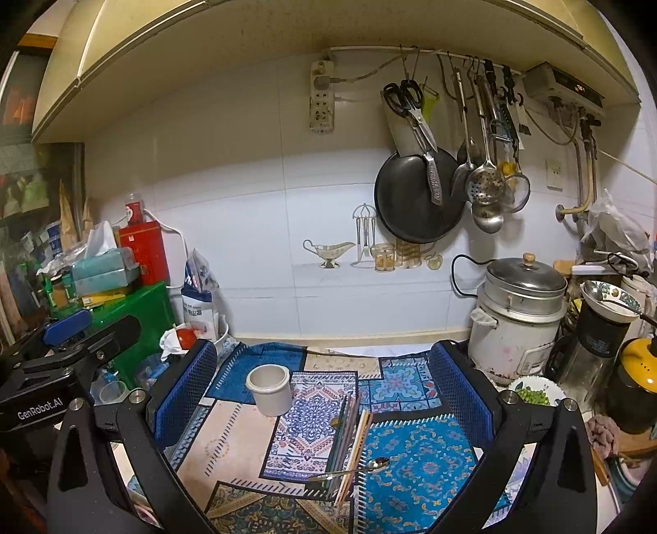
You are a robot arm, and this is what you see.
Prompt: Give an estimate of the distance between the point at [176, 273] and the point at [245, 185]. [cm] Reply in plain English.
Response: Best guess: 36.9 centimeters.

Prompt: Give an estimate of the distance between the point at [389, 143] and the point at [506, 317]. [cm] Reply in plain English.
Response: Best guess: 49.1 centimeters.

Prompt: Give an estimate of the distance between the point at [334, 450] and the point at [314, 359]. [cm] Reply in plain English.
Response: Best guess: 31.4 centimeters.

Prompt: Camera-to-point at [506, 317] range, in cm? Reply in plain English.
Response: About 43.3 centimeters.

